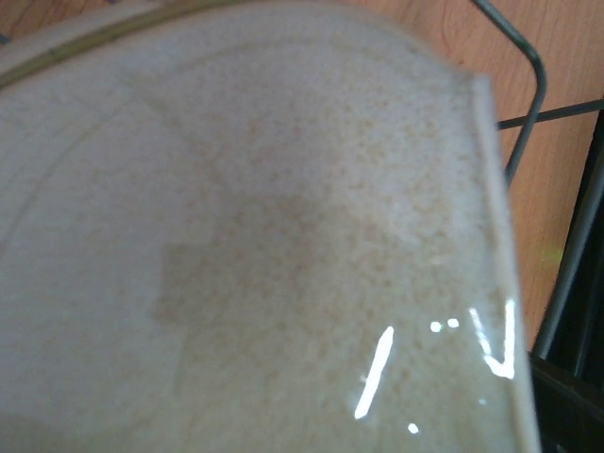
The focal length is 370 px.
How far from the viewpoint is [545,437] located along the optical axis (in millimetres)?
72

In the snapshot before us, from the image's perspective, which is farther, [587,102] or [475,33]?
[587,102]

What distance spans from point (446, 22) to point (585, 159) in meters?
0.118

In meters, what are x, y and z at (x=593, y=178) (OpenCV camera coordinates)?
(0.175, -0.029, 0.217)

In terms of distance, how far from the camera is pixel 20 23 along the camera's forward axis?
126 mm

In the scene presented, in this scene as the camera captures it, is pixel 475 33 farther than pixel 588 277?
No

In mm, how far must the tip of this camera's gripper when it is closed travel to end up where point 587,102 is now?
234

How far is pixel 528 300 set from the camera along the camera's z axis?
20.2 cm

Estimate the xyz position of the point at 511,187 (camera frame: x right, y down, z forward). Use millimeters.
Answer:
(115, -22, 198)

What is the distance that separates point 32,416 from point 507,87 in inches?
9.19

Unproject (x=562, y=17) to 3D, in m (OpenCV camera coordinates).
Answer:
(0.152, -0.121, 0.210)

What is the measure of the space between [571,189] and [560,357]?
0.097 meters

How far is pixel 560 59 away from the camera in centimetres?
20.9

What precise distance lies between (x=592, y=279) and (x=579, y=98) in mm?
107

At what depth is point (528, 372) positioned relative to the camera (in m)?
0.074

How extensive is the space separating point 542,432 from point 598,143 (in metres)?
0.217

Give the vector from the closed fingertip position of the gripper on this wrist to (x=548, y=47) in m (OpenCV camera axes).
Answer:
(0.140, -0.137, 0.111)

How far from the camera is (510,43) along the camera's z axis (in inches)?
7.78

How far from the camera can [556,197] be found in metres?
0.209

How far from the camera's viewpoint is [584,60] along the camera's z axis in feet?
0.707

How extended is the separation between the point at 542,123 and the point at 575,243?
0.235 feet

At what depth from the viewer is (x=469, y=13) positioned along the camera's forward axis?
0.189 metres
